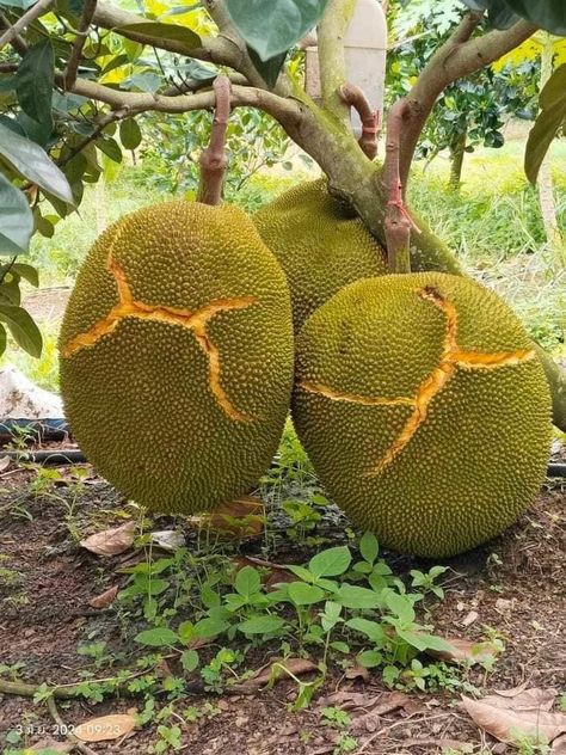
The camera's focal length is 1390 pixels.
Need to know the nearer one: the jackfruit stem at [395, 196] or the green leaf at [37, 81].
The green leaf is nearer.
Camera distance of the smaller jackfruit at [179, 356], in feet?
6.0 ft or so.
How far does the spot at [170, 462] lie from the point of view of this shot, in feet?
I'd say 6.1 ft.
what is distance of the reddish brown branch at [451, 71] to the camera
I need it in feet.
Roughly 6.5 ft.
